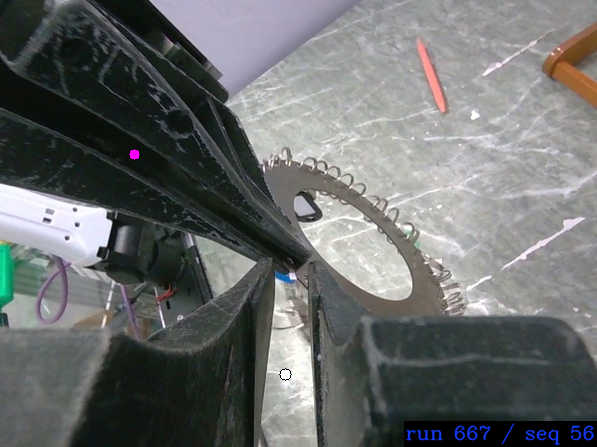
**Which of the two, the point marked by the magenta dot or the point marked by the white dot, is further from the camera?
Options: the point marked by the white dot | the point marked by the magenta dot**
the point marked by the white dot

